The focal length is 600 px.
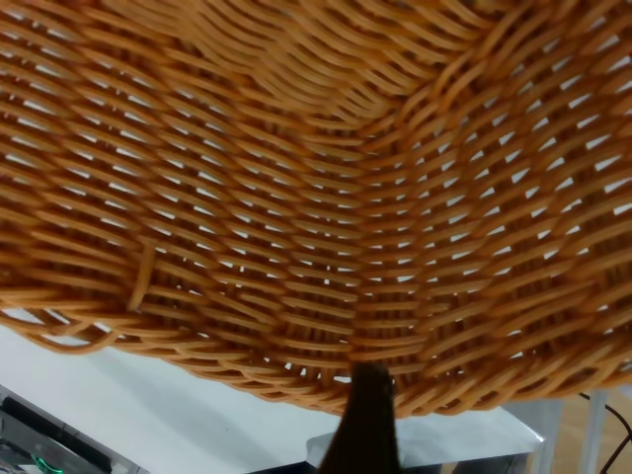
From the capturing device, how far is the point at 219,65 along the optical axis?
0.208 meters

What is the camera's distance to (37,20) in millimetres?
191

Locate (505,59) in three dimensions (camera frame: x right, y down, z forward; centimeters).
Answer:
(5.7, -5.3, 17.7)

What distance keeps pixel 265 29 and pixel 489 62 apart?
0.071 metres

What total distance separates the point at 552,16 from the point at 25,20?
159 mm

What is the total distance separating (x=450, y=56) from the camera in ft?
0.613

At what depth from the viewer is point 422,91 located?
0.198 m

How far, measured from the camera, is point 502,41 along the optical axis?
176 mm

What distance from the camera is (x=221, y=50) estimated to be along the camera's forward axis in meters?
0.203

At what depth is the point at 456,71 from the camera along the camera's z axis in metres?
0.187

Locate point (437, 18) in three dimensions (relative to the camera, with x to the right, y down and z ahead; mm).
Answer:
(37, -65, 175)

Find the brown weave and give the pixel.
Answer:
[316, 197]

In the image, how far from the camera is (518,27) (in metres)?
0.171
